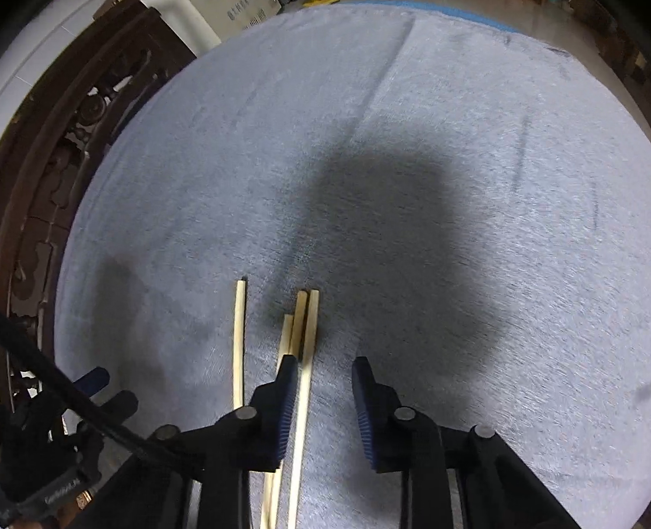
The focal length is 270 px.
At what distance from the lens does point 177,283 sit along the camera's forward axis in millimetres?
169

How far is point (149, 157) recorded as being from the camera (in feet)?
0.734

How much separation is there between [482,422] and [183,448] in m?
0.136

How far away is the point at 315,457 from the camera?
11.9cm

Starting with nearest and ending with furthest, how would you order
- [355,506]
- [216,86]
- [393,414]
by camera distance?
[393,414]
[355,506]
[216,86]

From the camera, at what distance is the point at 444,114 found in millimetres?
149

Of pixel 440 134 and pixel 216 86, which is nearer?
pixel 440 134

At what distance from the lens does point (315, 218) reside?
0.501ft

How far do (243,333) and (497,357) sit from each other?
0.141 meters

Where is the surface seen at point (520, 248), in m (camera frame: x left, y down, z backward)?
(-0.108, -0.012, -0.119)

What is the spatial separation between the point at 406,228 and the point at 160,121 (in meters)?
0.303

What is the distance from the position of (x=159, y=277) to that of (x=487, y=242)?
0.728ft

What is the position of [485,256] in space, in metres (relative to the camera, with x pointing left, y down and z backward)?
(-0.085, -0.006, -0.123)

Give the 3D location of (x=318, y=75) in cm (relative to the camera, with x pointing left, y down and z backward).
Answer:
(0.5, -16.4, -18.7)

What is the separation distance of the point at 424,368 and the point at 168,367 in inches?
6.63

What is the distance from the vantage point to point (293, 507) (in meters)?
0.111

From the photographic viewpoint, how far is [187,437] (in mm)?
64

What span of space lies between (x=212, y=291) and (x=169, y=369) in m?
0.069

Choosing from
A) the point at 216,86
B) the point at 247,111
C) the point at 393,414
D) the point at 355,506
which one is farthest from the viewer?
the point at 216,86

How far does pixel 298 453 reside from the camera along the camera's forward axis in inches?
4.76

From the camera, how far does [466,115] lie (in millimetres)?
145

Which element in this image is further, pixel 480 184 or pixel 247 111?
pixel 247 111

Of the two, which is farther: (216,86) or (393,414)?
(216,86)
